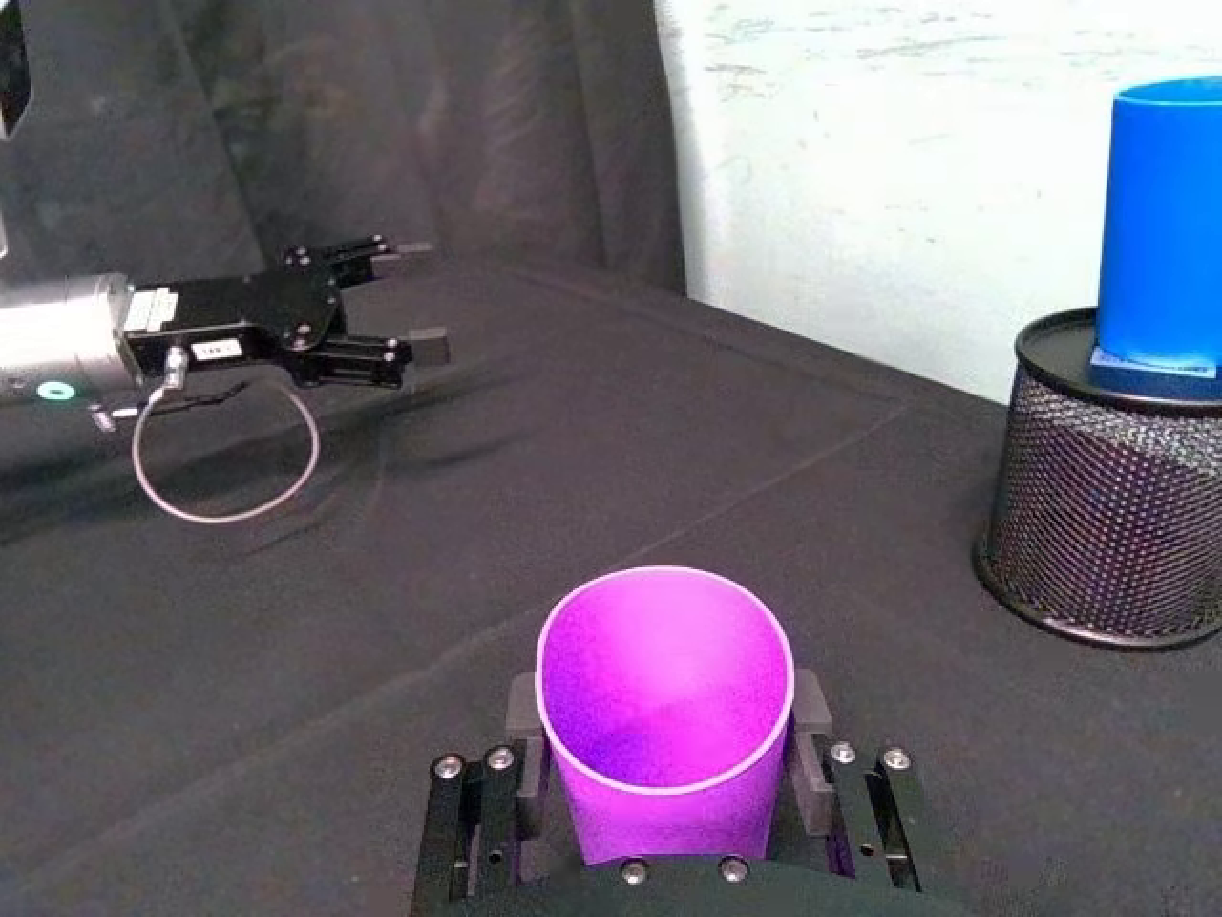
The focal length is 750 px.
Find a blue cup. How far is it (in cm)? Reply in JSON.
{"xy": [1159, 281], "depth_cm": 23.4}
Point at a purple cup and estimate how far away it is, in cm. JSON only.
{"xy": [663, 673], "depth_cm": 17.4}
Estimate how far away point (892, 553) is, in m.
0.328
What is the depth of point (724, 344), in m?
0.550
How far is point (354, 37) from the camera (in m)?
0.740
